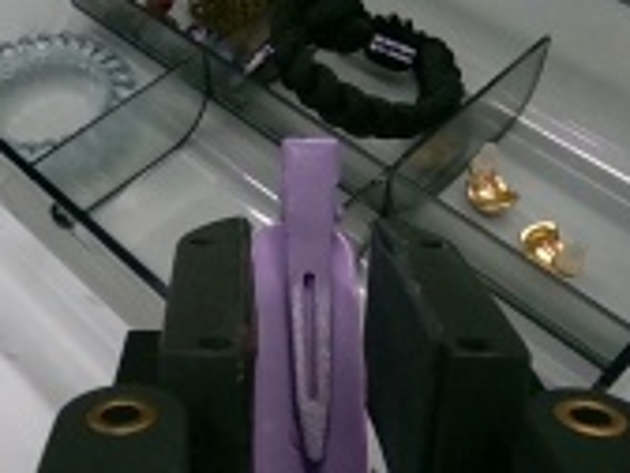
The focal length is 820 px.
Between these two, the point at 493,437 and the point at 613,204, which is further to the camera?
the point at 613,204

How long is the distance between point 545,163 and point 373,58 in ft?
0.170

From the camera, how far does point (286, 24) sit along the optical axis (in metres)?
0.198

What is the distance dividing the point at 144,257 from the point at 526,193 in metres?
0.094

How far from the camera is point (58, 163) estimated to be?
0.183 metres

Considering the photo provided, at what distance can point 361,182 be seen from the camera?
0.603 feet

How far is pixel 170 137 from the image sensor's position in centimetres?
20.9

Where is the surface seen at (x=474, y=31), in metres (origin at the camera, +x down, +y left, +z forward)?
(-0.059, -0.045, 0.242)

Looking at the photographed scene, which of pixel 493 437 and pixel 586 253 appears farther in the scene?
pixel 586 253

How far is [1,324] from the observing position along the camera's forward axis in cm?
18.2

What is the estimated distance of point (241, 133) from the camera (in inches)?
8.44

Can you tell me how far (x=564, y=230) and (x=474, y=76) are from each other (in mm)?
55

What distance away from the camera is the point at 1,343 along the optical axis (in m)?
0.179

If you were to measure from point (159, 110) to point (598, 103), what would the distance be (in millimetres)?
116

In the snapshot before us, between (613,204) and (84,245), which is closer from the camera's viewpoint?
(84,245)

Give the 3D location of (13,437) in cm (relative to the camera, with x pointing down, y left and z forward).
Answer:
(4.2, 6.4, 16.5)

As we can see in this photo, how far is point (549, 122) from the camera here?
219 mm
